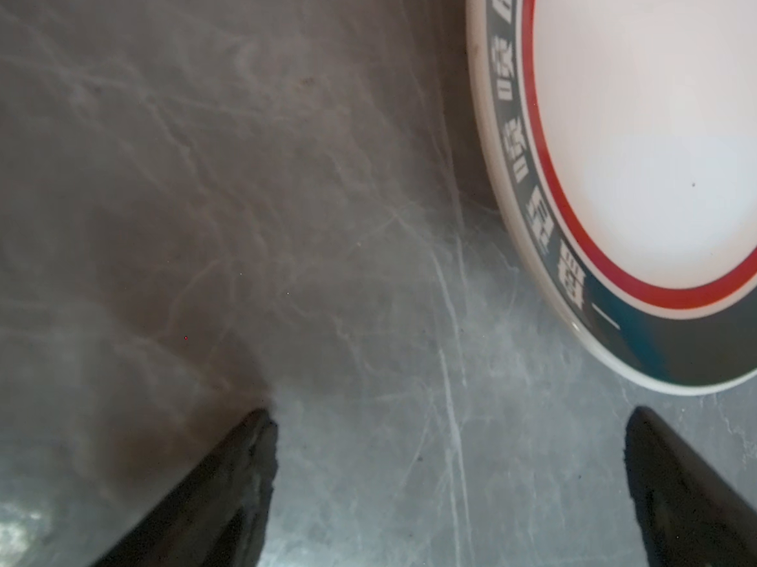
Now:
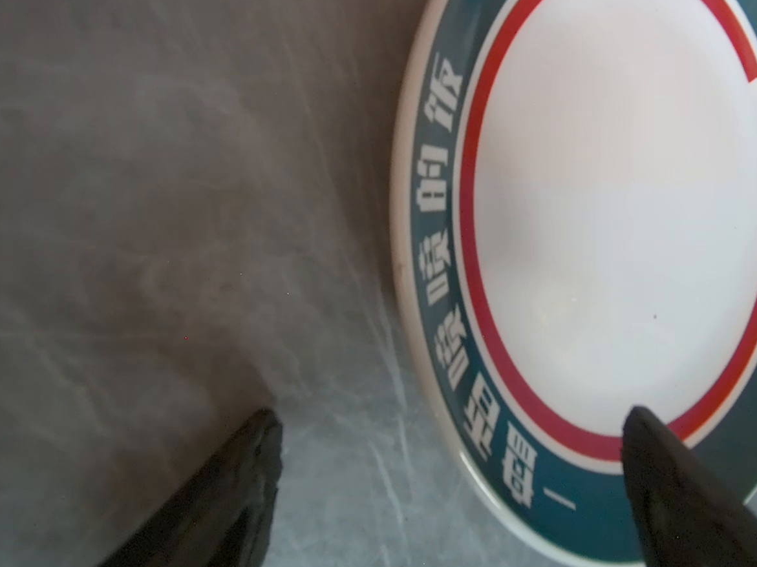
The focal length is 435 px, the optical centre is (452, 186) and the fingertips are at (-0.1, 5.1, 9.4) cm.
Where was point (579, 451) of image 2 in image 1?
[620, 286]
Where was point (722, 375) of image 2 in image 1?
[754, 251]
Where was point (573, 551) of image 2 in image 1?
[619, 358]
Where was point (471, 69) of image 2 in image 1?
out of view
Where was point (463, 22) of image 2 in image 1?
out of view
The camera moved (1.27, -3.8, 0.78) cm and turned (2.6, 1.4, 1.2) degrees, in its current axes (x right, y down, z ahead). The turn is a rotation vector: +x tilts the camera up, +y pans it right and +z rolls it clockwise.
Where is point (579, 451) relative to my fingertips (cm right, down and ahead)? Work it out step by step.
Same point in image 1: (620, 286)
Lens distortion: small
Corrected for the turn = (620, 286) rotated by (-2.6, -1.4, -1.2) degrees = (612, 303)
Shift in y = 303 − 451 = -148 px
Pixels from centre = 303 − 186 = 117 px
Depth = (focal length × move down − pixels from centre × move ahead) ÷ shift = (435 × (-3.8) − 117 × 0.78) ÷ (-148) = (-1653 − 91.26) ÷ (-148) = -1744.26 ÷ (-148) = 11.8 cm
Right of the camera ≈ 3.5 cm
Down from the camera ≈ 6.7 cm
Offset = (right, down, depth) − fingertips = (3.5, 6.7, 11.8) − (-0.1, 5.1, 9.4) = (3.6, 1.6, 2.4) cm
Would closing now pinch that exact spot? no
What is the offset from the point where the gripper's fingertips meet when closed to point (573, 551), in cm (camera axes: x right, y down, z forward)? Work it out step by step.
Same point in image 1: (619, 358)
Lens distortion: small
Corrected for the turn = (619, 358) rotated by (-2.6, -1.4, -1.2) degrees = (614, 376)
Shift in y = 376 − 551 = -175 px
Pixels from centre = 376 − 186 = 190 px
Depth = (focal length × move down − pixels from centre × move ahead) ÷ shift = (435 × (-3.8) − 190 × 0.78) ÷ (-175) = (-1653 − 148.2) ÷ (-175) = -1801.2 ÷ (-175) = 10.3 cm
Right of the camera ≈ 2.9 cm
Down from the camera ≈ 8.1 cm
Offset = (right, down, depth) − fingertips = (2.9, 8.1, 10.3) − (-0.1, 5.1, 9.4) = (3.0, 3.0, 0.9) cm
Would closing now pinch that exact spot? no
